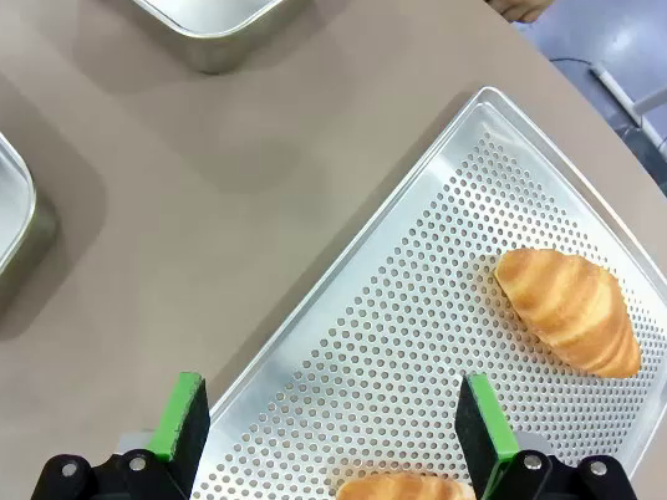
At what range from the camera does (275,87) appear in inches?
10.95

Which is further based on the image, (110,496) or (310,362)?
(310,362)

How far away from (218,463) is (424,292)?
0.165 metres

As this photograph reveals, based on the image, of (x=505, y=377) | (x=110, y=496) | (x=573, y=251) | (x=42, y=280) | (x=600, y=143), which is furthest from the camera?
(x=600, y=143)

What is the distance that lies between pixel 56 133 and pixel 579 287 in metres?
0.349

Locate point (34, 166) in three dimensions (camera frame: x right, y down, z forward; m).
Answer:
(-0.194, -0.053, 0.243)

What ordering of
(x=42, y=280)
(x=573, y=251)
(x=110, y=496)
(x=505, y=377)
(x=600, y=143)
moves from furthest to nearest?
(x=600, y=143), (x=573, y=251), (x=505, y=377), (x=42, y=280), (x=110, y=496)

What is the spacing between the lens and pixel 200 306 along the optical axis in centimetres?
25.3

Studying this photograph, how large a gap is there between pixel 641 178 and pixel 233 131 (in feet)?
1.134

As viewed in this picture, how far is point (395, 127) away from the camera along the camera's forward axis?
0.951 ft

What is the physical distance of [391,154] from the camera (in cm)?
28.7

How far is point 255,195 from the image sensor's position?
0.877 ft

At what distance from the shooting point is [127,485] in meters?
0.079

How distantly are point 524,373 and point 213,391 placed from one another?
206mm

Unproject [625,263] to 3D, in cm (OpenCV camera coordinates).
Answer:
(24.0, 1.2, 31.5)

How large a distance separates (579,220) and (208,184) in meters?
0.270

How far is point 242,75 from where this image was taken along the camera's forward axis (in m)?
0.275

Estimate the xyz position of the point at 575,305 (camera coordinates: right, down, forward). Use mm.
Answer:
(150, 35, 250)

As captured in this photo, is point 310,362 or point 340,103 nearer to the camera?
point 310,362

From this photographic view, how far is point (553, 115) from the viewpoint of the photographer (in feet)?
1.047

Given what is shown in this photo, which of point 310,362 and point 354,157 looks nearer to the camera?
point 310,362

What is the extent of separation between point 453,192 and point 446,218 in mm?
19

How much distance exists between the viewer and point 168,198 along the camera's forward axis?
25.7cm
